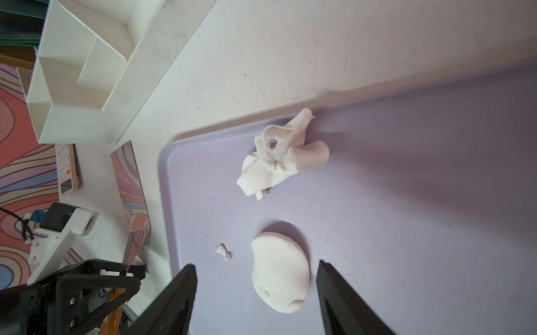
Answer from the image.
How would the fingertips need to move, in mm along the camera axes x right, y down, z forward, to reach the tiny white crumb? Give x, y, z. (-44, 40, 120)
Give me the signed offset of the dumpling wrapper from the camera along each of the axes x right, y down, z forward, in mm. (19, 93, 179)
